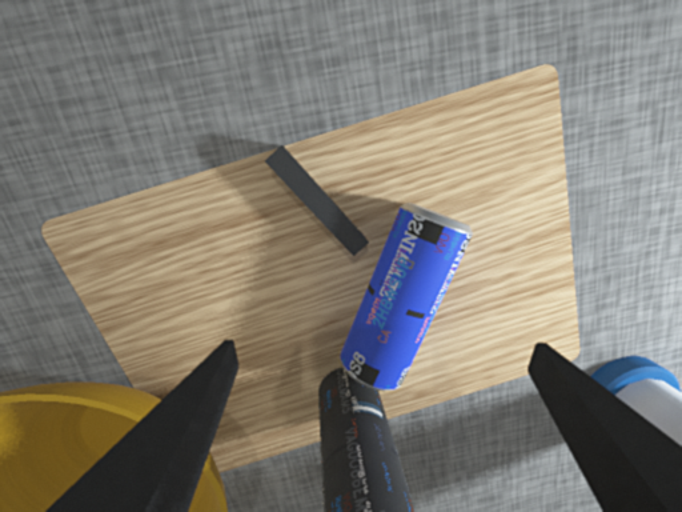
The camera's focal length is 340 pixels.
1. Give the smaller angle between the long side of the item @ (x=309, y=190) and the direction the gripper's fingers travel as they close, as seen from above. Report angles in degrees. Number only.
49
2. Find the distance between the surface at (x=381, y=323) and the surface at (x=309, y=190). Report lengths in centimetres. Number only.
10
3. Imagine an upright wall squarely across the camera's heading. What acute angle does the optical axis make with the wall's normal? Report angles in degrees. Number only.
72
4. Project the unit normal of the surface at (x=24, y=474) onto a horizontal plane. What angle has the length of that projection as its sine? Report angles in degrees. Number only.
48
